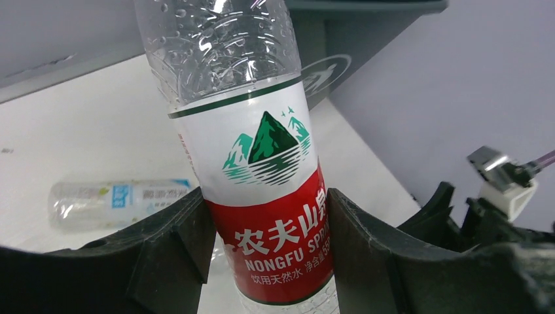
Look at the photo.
Input: Compare the spot at pixel x=12, y=134 with the spot at pixel x=275, y=163: which one is closer to the camera? Use a full sentence.
Output: Of the spot at pixel x=12, y=134 and the spot at pixel x=275, y=163, the lower depth value goes to the spot at pixel x=275, y=163.
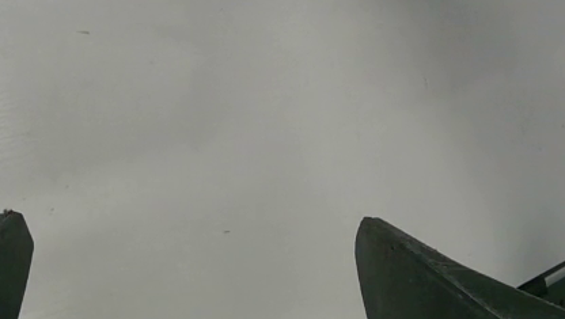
Input: Compare the spot at pixel x=410, y=249 with the spot at pixel x=322, y=245: which one is closer to the camera? Use a full sentence.
Output: Of the spot at pixel x=410, y=249 and the spot at pixel x=322, y=245, the lower depth value goes to the spot at pixel x=410, y=249.
